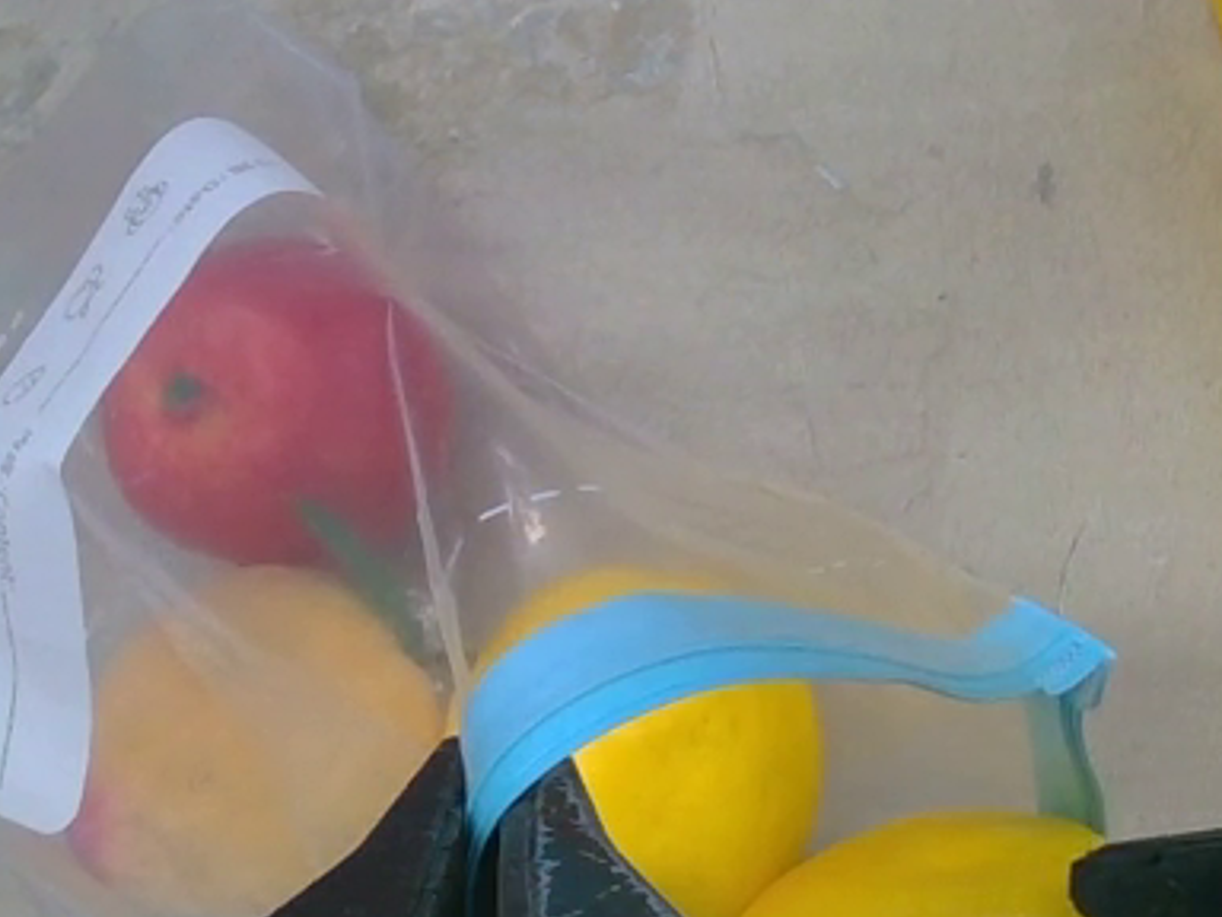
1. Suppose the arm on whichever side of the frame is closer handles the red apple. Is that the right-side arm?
No.
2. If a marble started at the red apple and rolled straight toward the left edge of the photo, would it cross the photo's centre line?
No.
